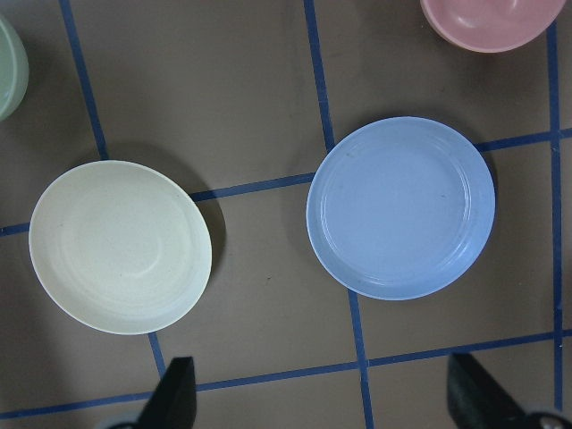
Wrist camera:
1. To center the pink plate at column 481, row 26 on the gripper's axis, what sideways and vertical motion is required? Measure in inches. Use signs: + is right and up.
[+7.1, +8.7]
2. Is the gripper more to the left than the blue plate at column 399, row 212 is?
Yes
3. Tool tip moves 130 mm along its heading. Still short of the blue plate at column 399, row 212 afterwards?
Yes
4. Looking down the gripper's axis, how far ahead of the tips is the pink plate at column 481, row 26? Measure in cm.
27.1
